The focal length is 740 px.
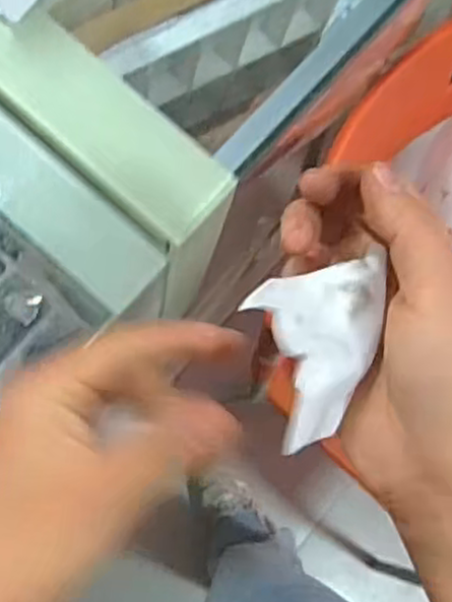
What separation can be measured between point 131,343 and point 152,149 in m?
0.210

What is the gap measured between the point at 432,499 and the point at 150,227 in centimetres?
23.1

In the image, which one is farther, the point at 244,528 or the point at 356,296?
the point at 244,528

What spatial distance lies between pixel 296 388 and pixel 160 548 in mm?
1165

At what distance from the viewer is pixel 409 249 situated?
0.815 ft

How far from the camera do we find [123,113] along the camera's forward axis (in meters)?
0.436

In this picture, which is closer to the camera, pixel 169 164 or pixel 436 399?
pixel 436 399

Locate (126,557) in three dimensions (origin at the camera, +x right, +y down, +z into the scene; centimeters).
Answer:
(-18.2, 47.1, 130.7)

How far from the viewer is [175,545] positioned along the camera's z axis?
4.254ft

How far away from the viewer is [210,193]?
0.428 metres

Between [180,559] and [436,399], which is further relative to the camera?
[180,559]

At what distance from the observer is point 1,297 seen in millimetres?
549

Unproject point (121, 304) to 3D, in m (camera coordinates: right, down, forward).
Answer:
(-0.058, 0.002, 0.409)

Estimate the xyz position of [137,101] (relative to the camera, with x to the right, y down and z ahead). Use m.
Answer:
(-0.052, -0.114, 0.441)

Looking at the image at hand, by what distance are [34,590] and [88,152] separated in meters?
0.272

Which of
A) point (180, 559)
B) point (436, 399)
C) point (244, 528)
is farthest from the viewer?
point (180, 559)

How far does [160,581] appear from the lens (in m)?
1.272

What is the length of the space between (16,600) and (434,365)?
0.147m

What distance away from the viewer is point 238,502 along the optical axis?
3.837 feet

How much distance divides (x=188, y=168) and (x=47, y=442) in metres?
0.239

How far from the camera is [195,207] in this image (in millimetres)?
425

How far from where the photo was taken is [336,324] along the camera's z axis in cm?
25.9

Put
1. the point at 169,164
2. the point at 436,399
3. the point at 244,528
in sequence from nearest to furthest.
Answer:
the point at 436,399, the point at 169,164, the point at 244,528
